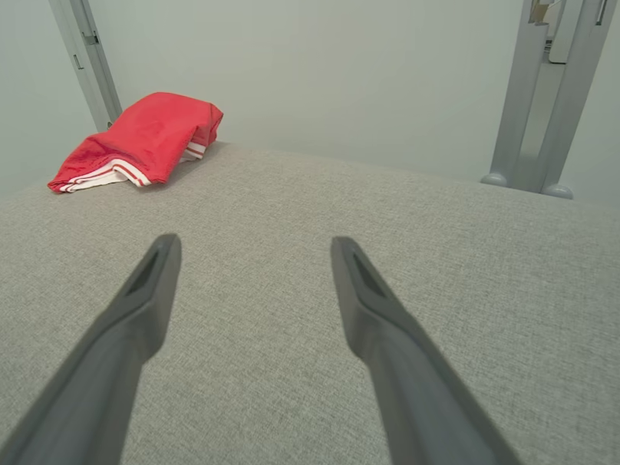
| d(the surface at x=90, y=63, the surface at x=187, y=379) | 0.999 m |
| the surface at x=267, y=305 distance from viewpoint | 0.264 m |
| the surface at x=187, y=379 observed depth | 0.223 m |
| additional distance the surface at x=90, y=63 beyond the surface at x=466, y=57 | 0.292 m |
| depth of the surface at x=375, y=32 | 0.635 m |
